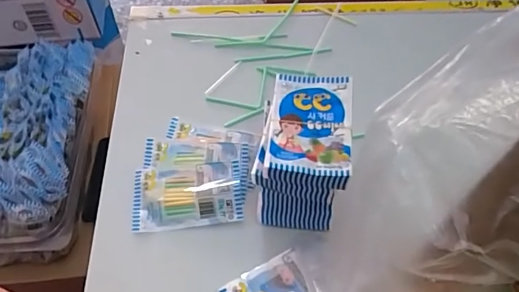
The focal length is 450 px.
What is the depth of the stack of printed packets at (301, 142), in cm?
41.5
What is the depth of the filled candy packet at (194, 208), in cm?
43.2
